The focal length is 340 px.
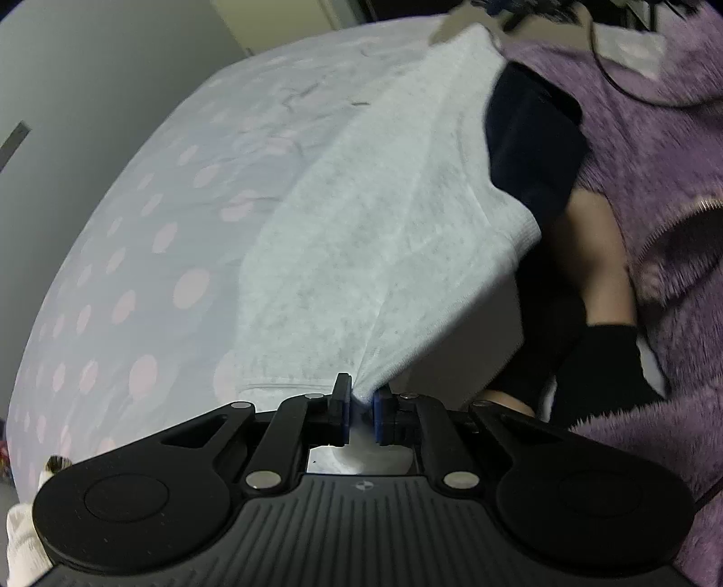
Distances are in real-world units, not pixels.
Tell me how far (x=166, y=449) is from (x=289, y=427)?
0.035m

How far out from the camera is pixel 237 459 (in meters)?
0.075

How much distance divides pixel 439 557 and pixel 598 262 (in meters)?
0.254

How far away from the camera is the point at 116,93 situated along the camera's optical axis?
1219mm

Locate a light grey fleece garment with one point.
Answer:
[384,216]

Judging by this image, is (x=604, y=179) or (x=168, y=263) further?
(x=168, y=263)

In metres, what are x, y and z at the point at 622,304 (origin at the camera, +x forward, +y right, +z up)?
(0.206, 0.201, -0.001)

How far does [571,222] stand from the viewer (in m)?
0.226

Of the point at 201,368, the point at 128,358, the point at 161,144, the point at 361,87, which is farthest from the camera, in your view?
the point at 161,144

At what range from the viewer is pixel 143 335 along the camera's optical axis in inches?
17.39

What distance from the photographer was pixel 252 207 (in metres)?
0.471

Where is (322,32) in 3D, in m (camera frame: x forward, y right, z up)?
(1.657, -0.277, 1.771)

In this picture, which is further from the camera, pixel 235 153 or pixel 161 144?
pixel 161 144

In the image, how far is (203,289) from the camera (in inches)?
16.90

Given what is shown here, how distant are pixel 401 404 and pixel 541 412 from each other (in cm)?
16.9

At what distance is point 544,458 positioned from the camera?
0.062 metres

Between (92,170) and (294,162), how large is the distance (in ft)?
5.310

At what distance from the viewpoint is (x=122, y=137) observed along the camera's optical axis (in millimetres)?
1355

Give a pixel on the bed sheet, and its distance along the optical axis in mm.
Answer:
[149, 252], 551 mm
